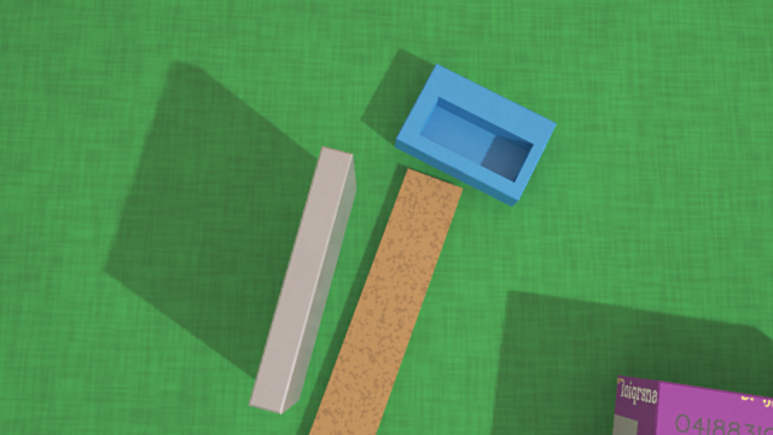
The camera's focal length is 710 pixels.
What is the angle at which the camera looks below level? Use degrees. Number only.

80

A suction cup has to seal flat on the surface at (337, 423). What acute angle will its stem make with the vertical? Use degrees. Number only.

0

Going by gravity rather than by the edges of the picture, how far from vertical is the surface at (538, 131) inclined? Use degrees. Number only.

90

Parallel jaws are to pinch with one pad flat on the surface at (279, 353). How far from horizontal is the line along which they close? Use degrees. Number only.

90

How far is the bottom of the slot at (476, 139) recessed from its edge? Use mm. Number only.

14

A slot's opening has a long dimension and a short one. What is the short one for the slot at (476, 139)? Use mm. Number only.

22

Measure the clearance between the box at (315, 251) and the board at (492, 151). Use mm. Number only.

29

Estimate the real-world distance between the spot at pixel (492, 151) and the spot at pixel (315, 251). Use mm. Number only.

122

